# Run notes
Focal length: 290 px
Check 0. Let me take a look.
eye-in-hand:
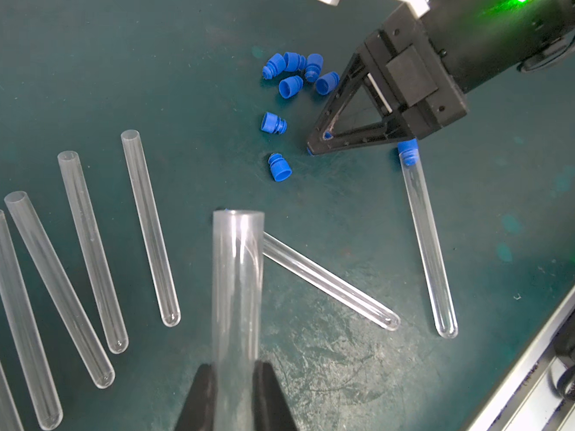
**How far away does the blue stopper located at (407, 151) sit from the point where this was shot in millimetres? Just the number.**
287

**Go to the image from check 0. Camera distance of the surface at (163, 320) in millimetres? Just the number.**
196

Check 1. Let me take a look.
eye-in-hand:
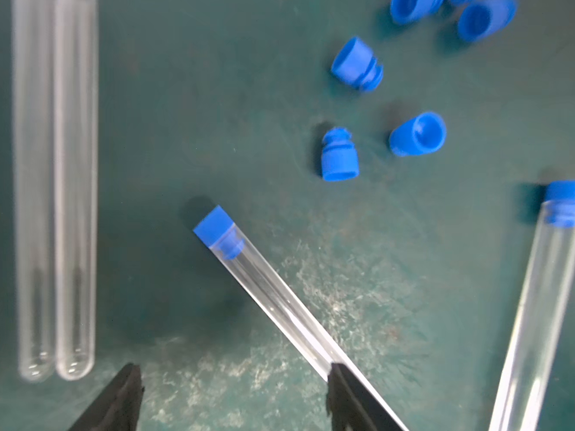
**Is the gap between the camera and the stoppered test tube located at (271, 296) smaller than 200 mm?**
yes

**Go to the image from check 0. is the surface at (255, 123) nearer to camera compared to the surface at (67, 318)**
no

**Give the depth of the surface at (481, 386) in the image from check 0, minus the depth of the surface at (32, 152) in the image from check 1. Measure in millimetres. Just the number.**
153

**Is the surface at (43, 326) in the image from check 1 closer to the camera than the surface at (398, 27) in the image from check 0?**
yes

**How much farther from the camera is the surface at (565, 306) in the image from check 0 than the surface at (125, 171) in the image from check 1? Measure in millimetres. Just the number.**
183

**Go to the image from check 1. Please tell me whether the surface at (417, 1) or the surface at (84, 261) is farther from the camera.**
surface at (417, 1)

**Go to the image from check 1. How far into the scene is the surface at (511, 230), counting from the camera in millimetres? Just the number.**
173

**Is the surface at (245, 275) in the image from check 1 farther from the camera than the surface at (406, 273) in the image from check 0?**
no

